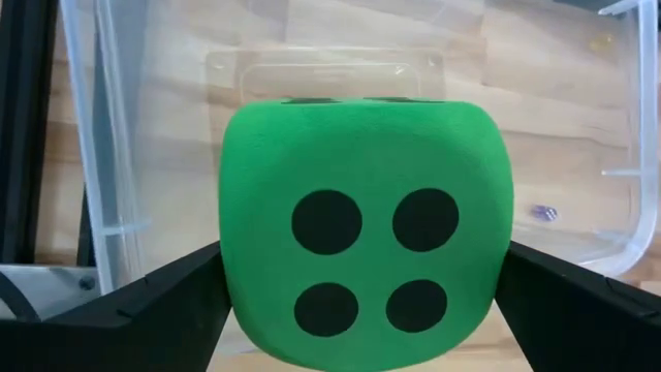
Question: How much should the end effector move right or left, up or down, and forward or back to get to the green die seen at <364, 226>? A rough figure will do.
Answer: Left 0 centimetres, then up 2 centimetres, then back 2 centimetres

